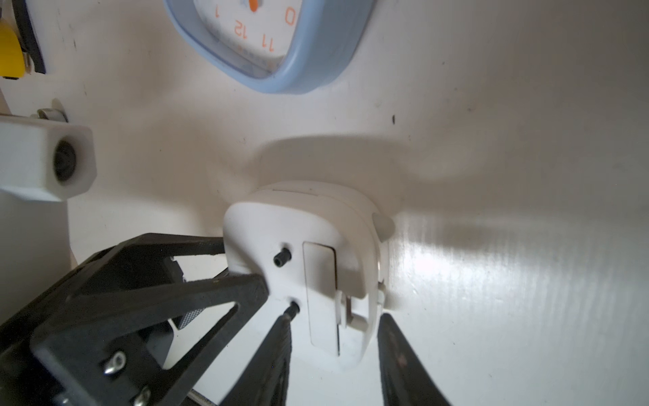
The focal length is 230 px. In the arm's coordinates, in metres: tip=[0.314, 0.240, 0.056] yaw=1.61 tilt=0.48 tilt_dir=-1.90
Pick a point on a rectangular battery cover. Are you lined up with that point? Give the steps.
Rectangular battery cover: at (319, 298)
Going straight down, the gripper lands at: (342, 308)
Gap right in the image ≈ -0.011 m
Gap up in the image ≈ 0.001 m
Image right, in the arm's axes = (cos(yaw), sin(yaw)) = (cos(1.61), sin(1.61)) = (-0.039, 0.999)
Image up, in the arm's axes = (-sin(yaw), cos(yaw)) = (-0.999, -0.039)
Move = gap right × image right + gap up × image up = -0.011 × (-0.039, 0.999) + 0.001 × (-0.999, -0.039) = (-0.001, -0.011) m
Target = tip + move = (0.314, 0.240) + (-0.001, -0.011) = (0.313, 0.229) m
Distance to move = √((-0.001)² + (-0.011)²) = 0.011 m
Lined up (within 0.02 m)? 0.011 < 0.02, so yes
